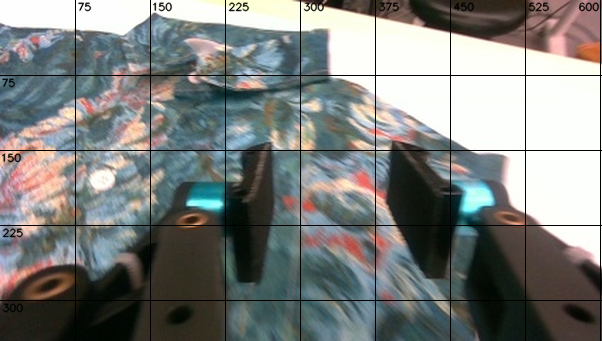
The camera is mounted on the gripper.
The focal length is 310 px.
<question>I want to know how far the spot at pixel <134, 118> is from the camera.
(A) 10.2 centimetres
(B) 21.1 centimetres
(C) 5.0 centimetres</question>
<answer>(B)</answer>
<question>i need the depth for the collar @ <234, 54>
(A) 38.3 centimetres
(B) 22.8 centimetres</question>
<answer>(B)</answer>
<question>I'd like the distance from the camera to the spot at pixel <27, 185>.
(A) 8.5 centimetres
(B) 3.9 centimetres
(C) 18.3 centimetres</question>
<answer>(C)</answer>
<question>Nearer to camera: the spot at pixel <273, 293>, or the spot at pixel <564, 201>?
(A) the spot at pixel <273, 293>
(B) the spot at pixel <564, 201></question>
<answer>(A)</answer>
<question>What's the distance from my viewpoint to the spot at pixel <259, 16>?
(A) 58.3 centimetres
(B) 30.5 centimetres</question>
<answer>(B)</answer>
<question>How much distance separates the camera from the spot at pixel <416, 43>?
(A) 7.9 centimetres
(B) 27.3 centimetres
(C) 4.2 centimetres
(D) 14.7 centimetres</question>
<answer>(B)</answer>
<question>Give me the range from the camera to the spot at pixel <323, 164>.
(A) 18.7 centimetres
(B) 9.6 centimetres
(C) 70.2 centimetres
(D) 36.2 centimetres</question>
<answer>(A)</answer>
